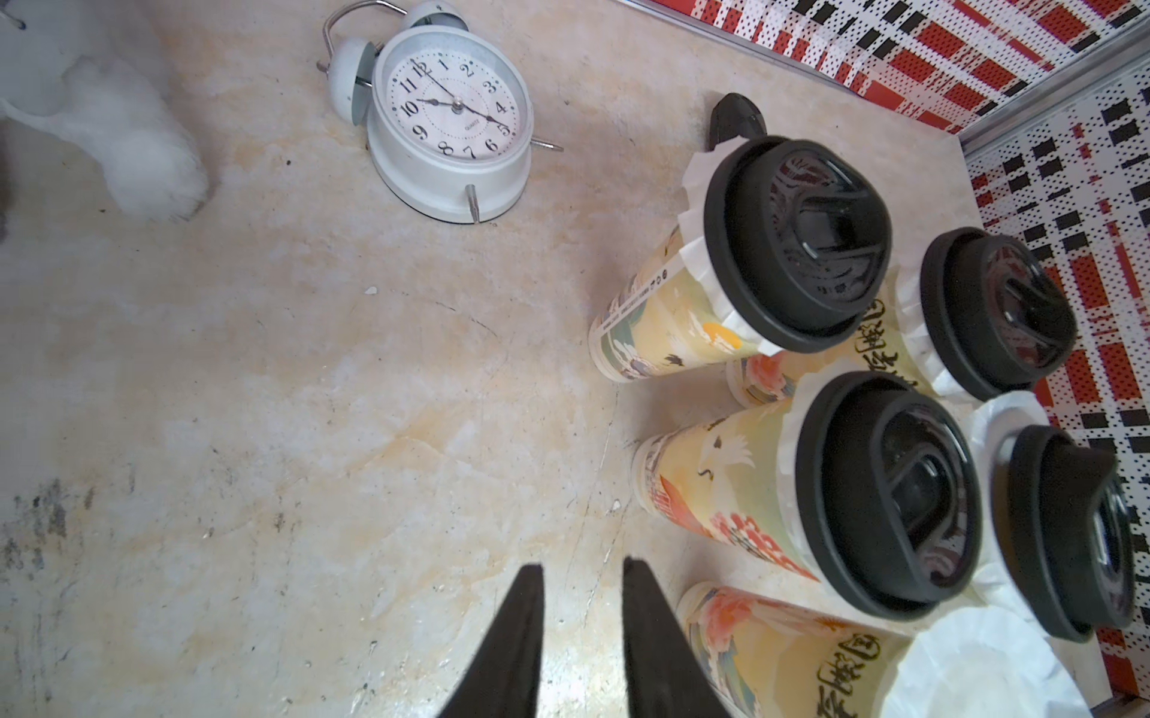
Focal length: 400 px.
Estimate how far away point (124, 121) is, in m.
0.201
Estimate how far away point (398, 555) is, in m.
0.243
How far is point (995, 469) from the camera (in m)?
0.191
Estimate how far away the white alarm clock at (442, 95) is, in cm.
27.6
